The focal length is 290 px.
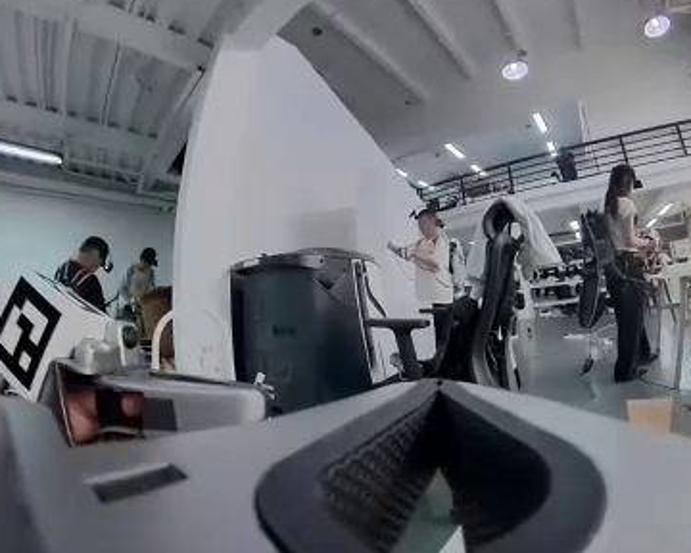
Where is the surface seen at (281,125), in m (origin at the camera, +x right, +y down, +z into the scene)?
(-0.685, -1.419, 2.654)

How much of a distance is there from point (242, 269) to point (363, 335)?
2.151ft

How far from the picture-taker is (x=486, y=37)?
163.42 inches

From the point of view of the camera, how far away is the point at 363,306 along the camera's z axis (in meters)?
1.451

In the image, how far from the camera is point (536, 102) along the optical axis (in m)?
4.592

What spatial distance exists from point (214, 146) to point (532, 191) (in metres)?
5.460

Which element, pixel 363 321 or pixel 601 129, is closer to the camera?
pixel 363 321

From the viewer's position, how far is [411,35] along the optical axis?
4.421 meters

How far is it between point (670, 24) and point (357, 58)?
20.118ft

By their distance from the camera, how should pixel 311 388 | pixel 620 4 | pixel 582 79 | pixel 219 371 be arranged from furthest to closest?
pixel 582 79, pixel 620 4, pixel 219 371, pixel 311 388

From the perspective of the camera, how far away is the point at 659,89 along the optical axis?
8.094 ft

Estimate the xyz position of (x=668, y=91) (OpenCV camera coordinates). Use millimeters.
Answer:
(5538, -3309, 2331)

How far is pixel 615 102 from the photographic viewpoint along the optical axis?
10.633ft

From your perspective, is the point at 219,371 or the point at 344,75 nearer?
the point at 219,371

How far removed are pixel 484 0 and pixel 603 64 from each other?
277.7 cm

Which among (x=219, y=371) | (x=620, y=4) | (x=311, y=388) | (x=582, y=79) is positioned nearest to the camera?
(x=311, y=388)

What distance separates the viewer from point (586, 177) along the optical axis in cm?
383.4

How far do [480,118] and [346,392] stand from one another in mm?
6768

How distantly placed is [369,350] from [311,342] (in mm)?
314

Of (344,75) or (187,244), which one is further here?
(344,75)

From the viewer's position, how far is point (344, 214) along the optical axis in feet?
10.241

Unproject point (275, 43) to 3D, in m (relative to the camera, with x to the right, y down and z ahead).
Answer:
(-0.951, -2.510, 2.718)

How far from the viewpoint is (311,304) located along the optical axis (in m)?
1.292
